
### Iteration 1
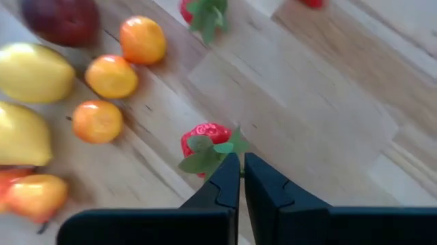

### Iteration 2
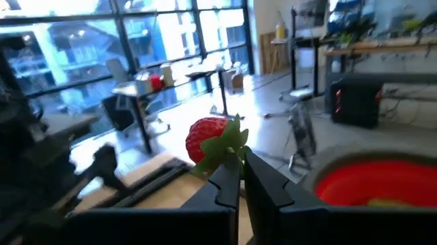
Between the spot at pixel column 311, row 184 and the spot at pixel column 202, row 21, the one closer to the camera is the spot at pixel column 311, row 184.
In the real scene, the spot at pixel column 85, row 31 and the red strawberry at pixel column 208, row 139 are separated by 390.6 cm, point to point.
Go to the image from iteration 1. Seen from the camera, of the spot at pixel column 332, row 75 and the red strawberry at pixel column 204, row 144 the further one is the spot at pixel column 332, row 75.
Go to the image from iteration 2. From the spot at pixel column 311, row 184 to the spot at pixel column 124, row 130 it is 355.0 cm.
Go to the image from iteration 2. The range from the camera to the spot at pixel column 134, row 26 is 359.8 cm.
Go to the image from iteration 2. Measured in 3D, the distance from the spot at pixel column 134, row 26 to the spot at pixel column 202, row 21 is 145.4 cm.
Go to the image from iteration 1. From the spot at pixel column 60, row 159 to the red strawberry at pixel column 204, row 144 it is 13.2 cm.
